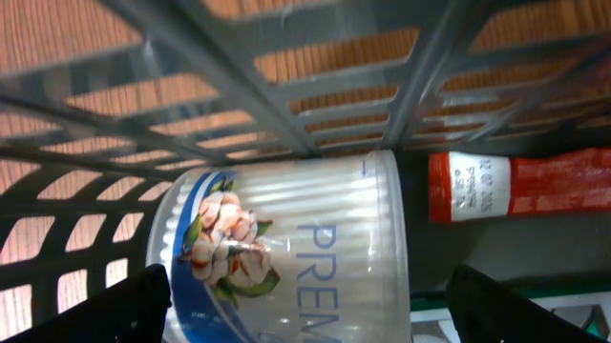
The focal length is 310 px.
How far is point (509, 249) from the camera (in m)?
0.147
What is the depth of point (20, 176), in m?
0.094
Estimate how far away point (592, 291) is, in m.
0.138
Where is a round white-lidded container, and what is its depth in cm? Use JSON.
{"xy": [279, 243], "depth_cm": 9.2}
